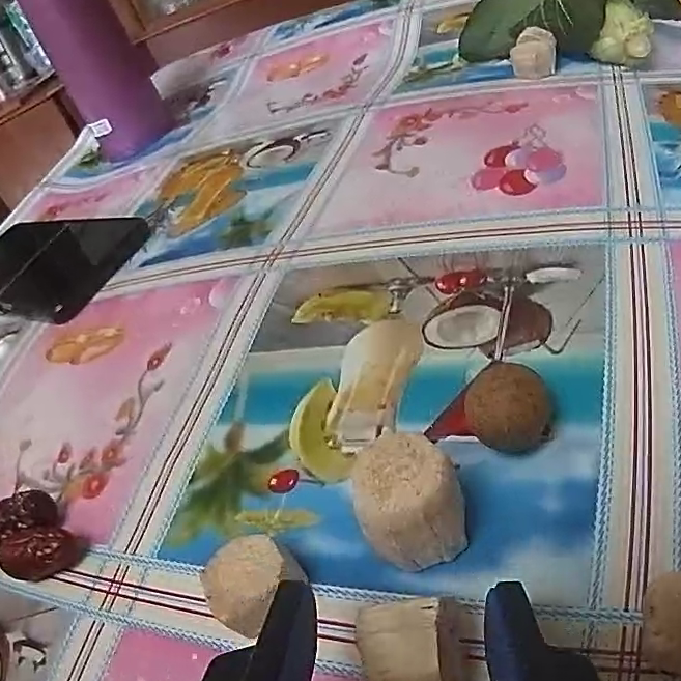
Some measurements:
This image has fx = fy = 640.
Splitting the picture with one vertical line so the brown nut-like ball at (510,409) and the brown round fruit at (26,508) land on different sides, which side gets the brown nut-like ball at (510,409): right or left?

right

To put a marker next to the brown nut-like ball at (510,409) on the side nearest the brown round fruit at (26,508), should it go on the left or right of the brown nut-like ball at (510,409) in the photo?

left

